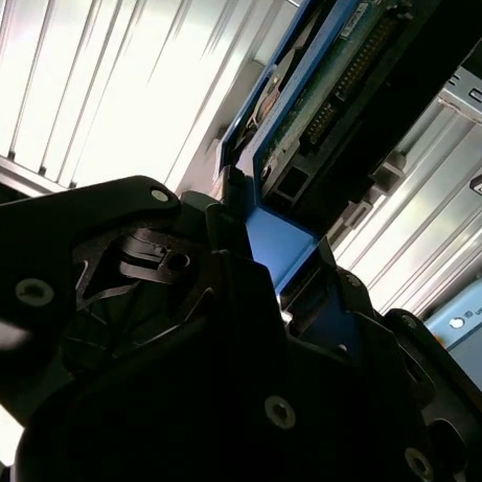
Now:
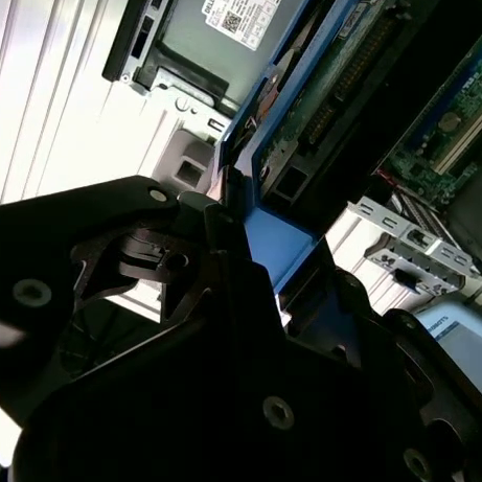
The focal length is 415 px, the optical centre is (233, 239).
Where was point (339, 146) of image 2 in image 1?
moved
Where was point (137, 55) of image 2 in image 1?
out of view
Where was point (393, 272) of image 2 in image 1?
out of view
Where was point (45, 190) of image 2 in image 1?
[96, 134]
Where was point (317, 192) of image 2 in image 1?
moved
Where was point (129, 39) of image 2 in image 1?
out of view
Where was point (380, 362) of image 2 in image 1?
on the gripper
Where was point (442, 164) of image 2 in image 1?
out of view
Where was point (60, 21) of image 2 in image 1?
out of view
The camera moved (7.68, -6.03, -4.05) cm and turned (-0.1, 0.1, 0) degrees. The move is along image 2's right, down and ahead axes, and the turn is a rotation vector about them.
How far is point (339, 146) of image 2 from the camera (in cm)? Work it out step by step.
Same point in image 1: it moved, so can't triangulate
Depth by eye ≈ 12.4 cm
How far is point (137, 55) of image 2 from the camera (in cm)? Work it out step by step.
Same point in image 1: out of view, so can't triangulate
Depth by eye ≈ 26.9 cm
